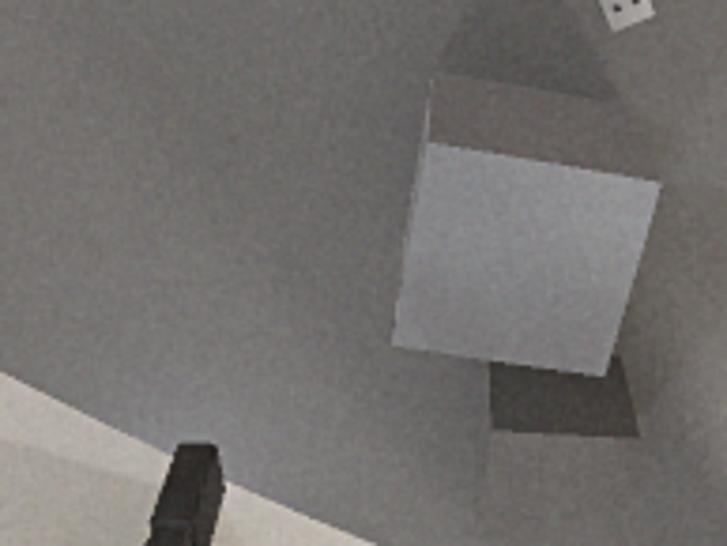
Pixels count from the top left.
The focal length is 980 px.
Q1. Checking: how far is the spot at (209, 257) from the block near (521, 227) (centimeters)? Roughly is fine.
A1. 11cm

Q2. The block near (521, 227) and the spot at (710, 506): which is further from the camera?
A2. the spot at (710, 506)

Q3. So how far away from us is the spot at (209, 257) in this picture (centimeters)? Roughly is fine.
A3. 29cm

Q4. Relative to the camera, is the spot at (649, 438) farther off than the spot at (291, 129)? Return a boolean.
A4. true

Q5. What's the distance between the spot at (649, 438) and the spot at (291, 129) (centimeters)? Roughly is fine.
A5. 15cm

